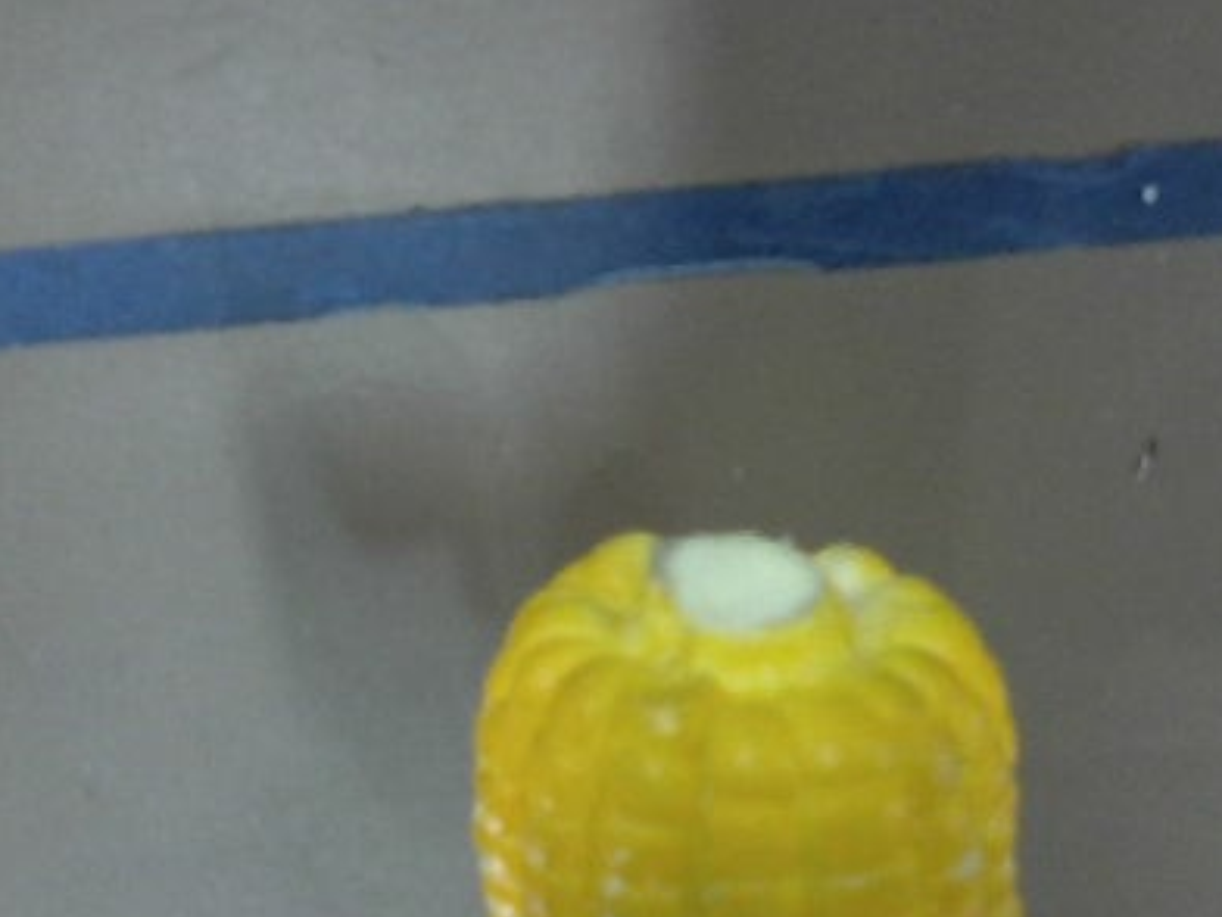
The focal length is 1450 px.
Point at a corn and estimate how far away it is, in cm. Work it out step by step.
Pixel: (749, 740)
Edges: (481, 874), (1014, 874)
Span in pixels = 1014 - 481 = 533 px
True span ≈ 4.5 cm
Depth = focal length × true span / span in pixels = 1450 × 4.5 / 533 = 12.2 cm
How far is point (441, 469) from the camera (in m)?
0.157
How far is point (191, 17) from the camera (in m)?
0.139
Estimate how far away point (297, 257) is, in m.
0.148
